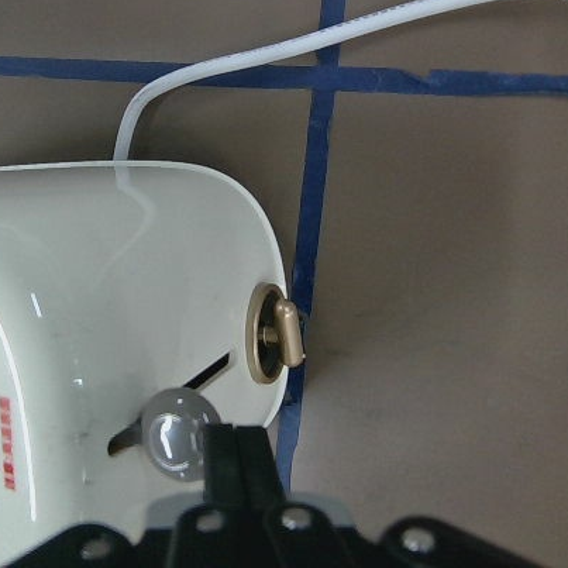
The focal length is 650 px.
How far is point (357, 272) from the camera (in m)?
0.28
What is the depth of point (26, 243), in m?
0.17
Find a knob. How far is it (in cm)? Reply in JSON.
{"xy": [181, 434], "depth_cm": 16.4}
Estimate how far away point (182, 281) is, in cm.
21.0
